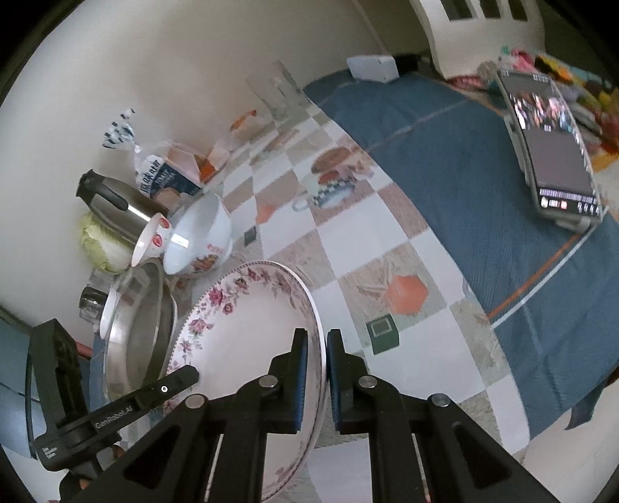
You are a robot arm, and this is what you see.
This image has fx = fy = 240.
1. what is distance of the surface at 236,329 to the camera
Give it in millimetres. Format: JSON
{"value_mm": 186}
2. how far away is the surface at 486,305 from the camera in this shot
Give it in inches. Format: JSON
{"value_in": 4.9}
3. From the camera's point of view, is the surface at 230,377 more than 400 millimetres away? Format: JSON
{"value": false}
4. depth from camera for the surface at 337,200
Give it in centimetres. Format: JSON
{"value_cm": 22.9}
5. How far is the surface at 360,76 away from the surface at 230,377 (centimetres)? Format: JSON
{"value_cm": 51.2}
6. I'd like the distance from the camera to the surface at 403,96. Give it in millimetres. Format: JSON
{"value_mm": 259}
